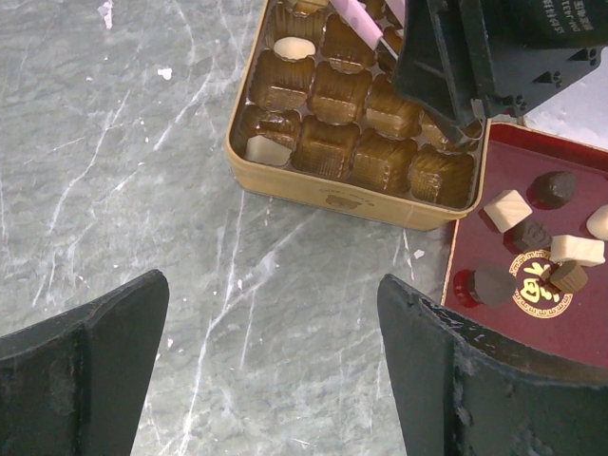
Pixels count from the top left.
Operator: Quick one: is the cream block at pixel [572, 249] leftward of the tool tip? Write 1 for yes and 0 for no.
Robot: 0
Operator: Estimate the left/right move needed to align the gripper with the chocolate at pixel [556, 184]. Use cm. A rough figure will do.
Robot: 22 centimeters right
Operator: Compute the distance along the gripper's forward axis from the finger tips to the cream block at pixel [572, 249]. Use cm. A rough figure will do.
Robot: about 11 centimeters
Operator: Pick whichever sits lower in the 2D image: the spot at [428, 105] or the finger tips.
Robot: the finger tips
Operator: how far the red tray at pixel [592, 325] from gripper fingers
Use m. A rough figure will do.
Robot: about 0.31 meters
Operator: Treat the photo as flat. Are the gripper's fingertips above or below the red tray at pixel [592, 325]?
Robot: above
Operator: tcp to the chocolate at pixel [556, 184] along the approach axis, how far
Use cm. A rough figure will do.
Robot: about 16 centimeters
